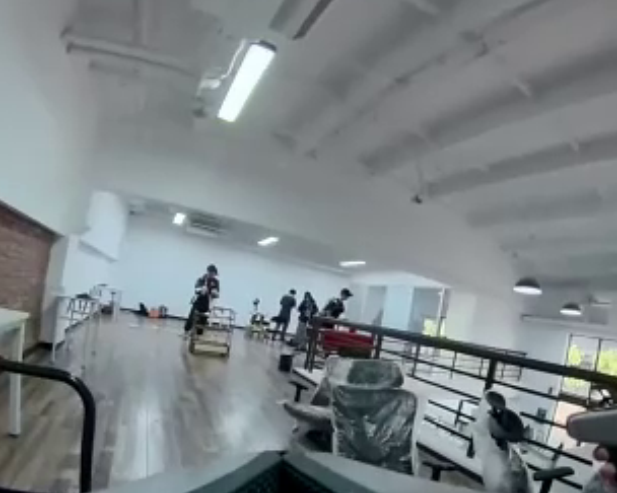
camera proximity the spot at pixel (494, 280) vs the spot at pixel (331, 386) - the spot at pixel (331, 386)
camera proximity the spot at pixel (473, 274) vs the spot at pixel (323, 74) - the spot at pixel (323, 74)
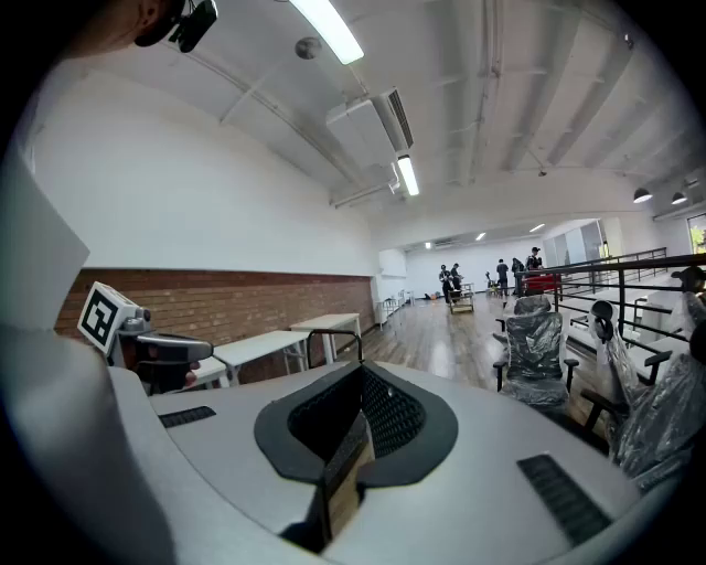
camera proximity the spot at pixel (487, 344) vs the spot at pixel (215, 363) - the spot at pixel (215, 363)
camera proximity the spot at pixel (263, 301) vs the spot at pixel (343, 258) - the spot at pixel (263, 301)
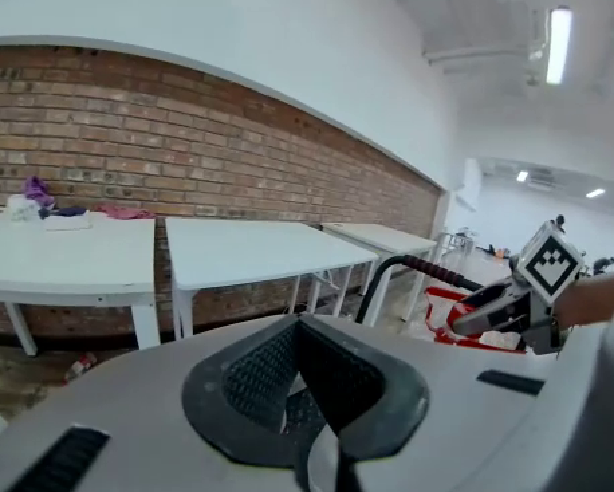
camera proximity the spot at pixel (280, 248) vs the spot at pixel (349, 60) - the spot at pixel (280, 248)
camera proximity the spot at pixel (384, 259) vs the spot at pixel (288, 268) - the spot at pixel (288, 268)
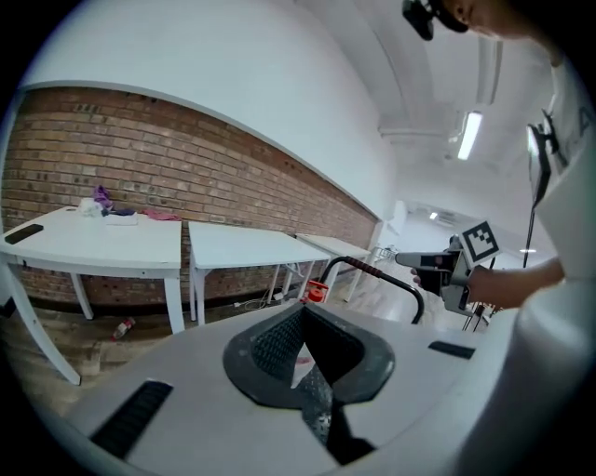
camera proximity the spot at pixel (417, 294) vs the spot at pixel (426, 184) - the spot at pixel (417, 294)
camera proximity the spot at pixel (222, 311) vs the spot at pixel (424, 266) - the spot at pixel (424, 266)
